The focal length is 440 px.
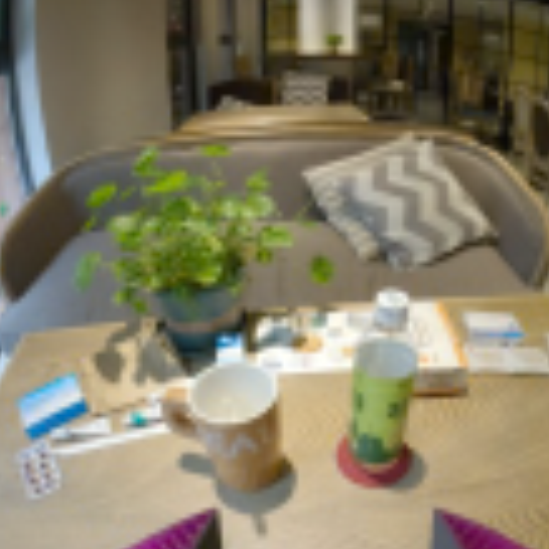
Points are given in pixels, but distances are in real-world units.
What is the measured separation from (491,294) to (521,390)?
682 millimetres

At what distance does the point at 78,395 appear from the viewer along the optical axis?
56.3 cm

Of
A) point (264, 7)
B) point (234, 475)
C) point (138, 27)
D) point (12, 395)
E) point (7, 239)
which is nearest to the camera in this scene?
point (234, 475)

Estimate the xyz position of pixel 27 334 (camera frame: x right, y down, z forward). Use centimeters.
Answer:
(-48.8, 9.5, 75.9)

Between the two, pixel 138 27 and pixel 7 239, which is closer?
pixel 7 239

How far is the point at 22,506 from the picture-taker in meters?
0.43

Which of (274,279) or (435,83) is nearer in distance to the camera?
(274,279)

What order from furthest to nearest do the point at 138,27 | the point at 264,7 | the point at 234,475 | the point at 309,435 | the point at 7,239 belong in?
the point at 264,7 > the point at 138,27 > the point at 7,239 > the point at 309,435 > the point at 234,475

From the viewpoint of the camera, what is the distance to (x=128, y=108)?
259.7 cm

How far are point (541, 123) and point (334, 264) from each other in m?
2.30

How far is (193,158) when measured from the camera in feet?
5.16

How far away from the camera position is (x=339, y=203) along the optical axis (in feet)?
4.80

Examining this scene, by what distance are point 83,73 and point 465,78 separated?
5417mm

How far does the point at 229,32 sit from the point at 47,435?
586.0 cm

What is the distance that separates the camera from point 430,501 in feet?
1.35

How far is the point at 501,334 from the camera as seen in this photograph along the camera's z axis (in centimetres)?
63.7

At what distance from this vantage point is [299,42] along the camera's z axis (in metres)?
4.70

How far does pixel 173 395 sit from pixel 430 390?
1.097 feet

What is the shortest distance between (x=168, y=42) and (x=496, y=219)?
339.0 cm

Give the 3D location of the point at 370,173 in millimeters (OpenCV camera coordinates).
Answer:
(308, -344, 1424)

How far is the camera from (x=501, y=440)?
473 mm

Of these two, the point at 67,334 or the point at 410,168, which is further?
the point at 410,168

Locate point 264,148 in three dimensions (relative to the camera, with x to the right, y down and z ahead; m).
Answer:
(-0.045, -0.460, 1.559)
